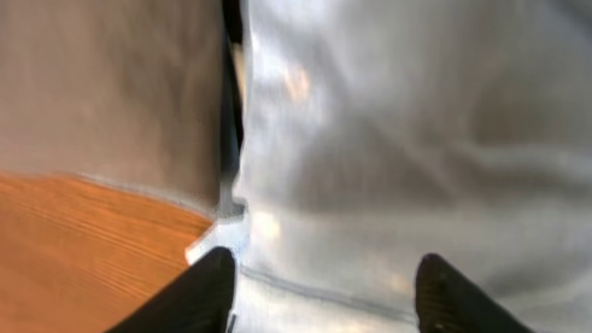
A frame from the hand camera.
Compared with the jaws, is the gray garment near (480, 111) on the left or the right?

right

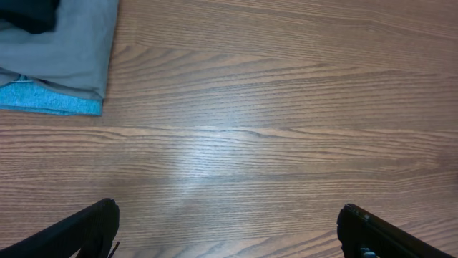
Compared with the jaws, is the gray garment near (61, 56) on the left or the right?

left

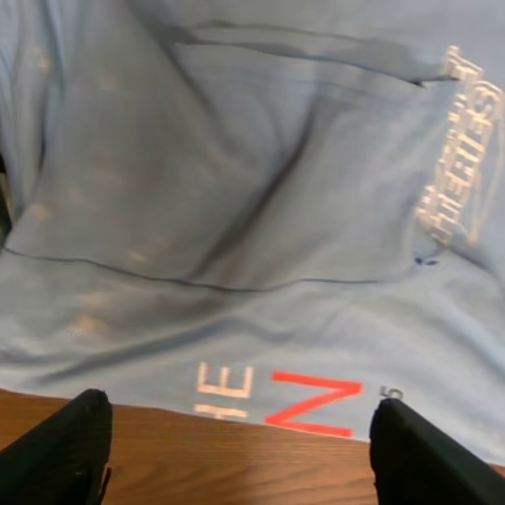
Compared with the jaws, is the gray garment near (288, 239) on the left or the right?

right

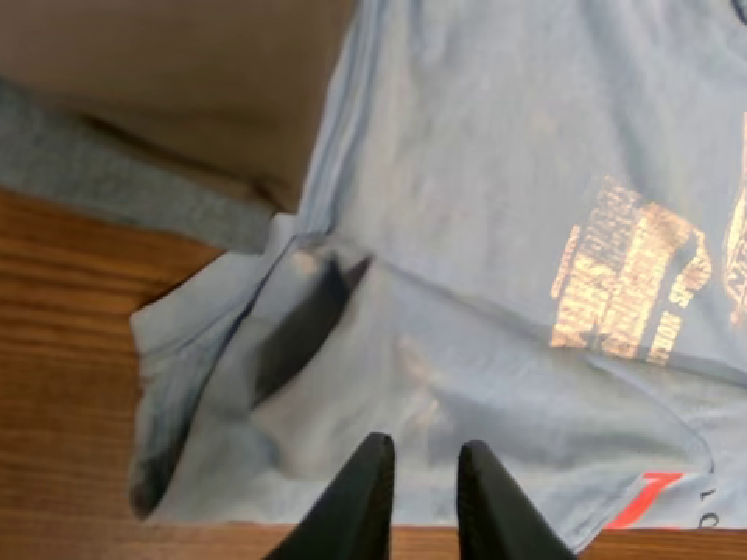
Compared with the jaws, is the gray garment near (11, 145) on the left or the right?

left

